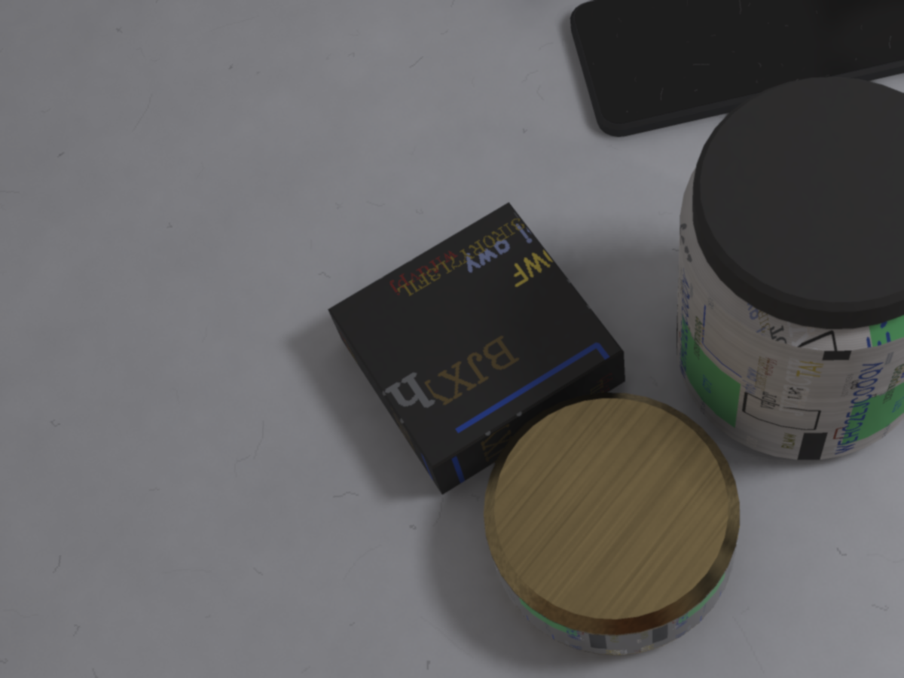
Q1. Tell me how far into the scene the box @ (476,343) sits, measured from the camera. Answer in cm. Round it. Reply in plain English.
A1. From the viewpoint of this photo, the box @ (476,343) is 49 cm away.

Q2. What is the Euclidean distance between the can @ (612,523) and the box @ (476,343)? Answer in cm. Round it. Reply in plain English.
A2. Taking depth into account, the can @ (612,523) and the box @ (476,343) are 9 cm apart.

Q3. what is distance between the spot at pixel (477,427) and the spot at pixel (566,634)
Answer in cm. Round it. Reply in plain English.
A3. Straight-line distance, the spot at pixel (477,427) to the spot at pixel (566,634): 8 cm.

Q4. Which is further into the scene, the spot at pixel (242,278) or the spot at pixel (685,324)? Reply in plain English.
A4. Depth comparison of the spot at pixel (242,278) and the spot at pixel (685,324): the farther is the spot at pixel (242,278).

Q5. Based on this photo, what's the distance between the spot at pixel (696,582) and the spot at pixel (242,278)? Answer in cm. Round it. Reply in plain English.
A5. The segment joining the spot at pixel (696,582) and the spot at pixel (242,278) has a length of 22 cm.

Q6. Tell me how far into the scene the can @ (612,523) sits, measured from the camera. Answer in cm. Round it. Reply in plain English.
A6. The estimated depth of the can @ (612,523) from the camera is 45 cm.

Q7. Give me the range from the camera to the spot at pixel (22,487). Answer in cm. Round it. Reply in plain English.
A7. The distance from the camera to the spot at pixel (22,487) is 52 cm.

